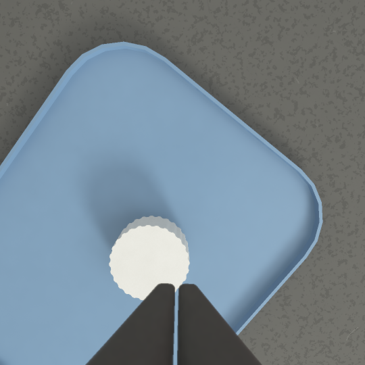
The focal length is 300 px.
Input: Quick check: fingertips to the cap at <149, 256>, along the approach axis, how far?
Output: 10.3 cm
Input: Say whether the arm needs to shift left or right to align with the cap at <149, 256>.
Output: Left
